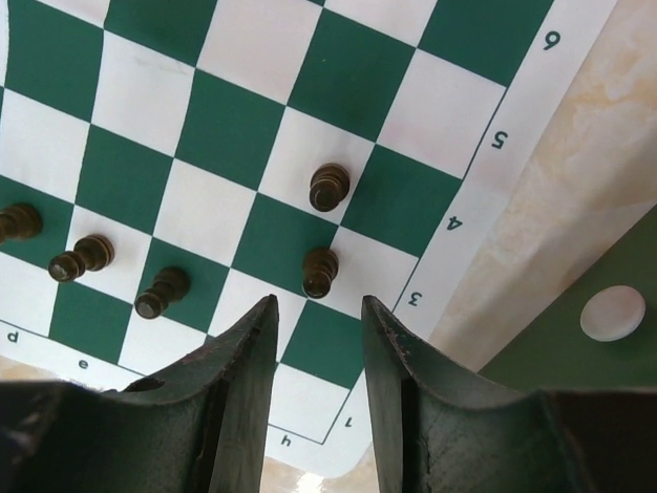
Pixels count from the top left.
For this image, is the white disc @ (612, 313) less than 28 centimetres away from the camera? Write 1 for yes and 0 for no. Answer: 1
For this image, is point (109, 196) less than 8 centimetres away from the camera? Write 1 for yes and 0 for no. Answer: 0
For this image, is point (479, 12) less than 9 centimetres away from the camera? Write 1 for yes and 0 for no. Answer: 0
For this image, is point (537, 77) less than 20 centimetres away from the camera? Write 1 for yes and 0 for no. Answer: 1
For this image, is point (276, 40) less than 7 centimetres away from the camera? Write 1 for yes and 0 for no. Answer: 0
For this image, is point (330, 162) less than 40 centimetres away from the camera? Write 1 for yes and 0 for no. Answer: 1
